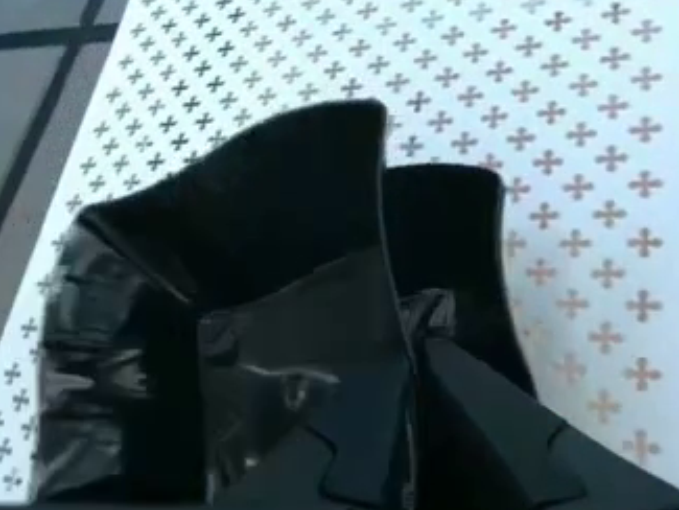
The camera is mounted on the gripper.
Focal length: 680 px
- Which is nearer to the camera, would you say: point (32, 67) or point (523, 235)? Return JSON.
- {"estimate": "point (523, 235)"}
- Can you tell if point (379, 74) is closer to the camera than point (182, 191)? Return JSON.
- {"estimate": false}
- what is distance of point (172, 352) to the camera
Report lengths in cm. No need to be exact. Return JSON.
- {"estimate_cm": 14}
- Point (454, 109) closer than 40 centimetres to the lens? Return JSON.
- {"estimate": true}
